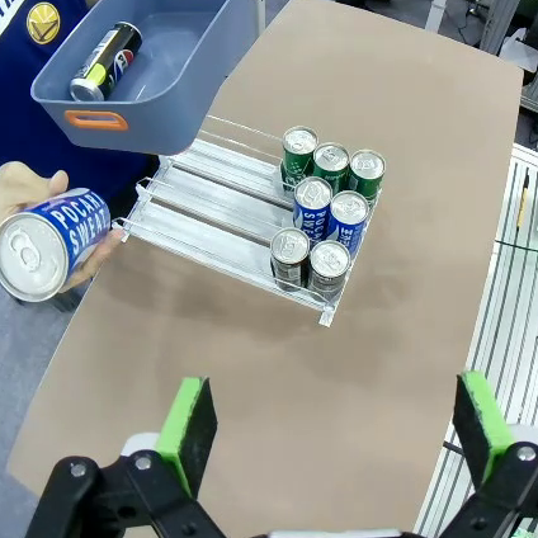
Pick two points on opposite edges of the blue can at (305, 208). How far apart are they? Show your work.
True size ~ 4.4 cm
Edge pixels: (294, 207), (327, 212)
Size in pixels = sqrt((327 - 294)**2 + (212 - 207)**2) = 33 px
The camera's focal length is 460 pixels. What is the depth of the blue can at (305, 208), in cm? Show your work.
Distance from the camera = focal length * true size / size in pixels = 460 * 4.4 / 33 = 61.3 cm
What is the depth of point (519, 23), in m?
2.119
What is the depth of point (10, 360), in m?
1.367
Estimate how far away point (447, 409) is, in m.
0.636
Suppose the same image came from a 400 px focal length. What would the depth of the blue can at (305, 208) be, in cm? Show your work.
Distance from the camera = focal length * true size / size in pixels = 400 * 4.4 / 33 = 53.3 cm
